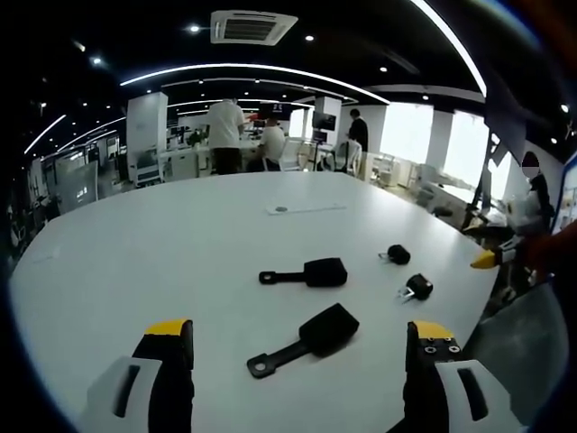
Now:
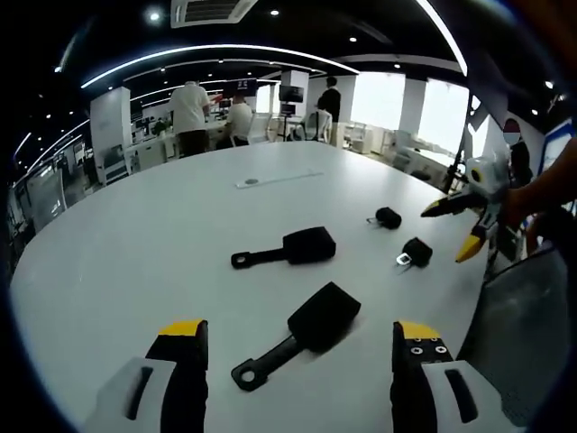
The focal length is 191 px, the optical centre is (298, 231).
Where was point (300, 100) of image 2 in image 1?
[332, 128]
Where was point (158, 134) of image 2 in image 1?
[192, 145]
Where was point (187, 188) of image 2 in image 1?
[222, 207]
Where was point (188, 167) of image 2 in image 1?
[220, 186]
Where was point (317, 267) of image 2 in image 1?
[330, 291]
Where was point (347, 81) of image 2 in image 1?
[378, 111]
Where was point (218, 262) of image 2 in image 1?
[247, 277]
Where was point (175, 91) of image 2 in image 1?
[212, 106]
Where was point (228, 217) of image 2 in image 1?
[258, 240]
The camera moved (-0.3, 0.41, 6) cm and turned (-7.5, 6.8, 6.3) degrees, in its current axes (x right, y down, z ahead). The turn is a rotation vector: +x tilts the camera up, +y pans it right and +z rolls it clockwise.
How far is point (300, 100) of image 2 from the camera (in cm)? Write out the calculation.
Match in image 1: (332, 128)
Lens distortion: too large to triangulate
Depth ~ 328.6 cm
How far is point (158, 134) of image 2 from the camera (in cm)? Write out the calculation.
Match in image 1: (192, 145)
Lens distortion: too large to triangulate
Depth ~ 241.1 cm
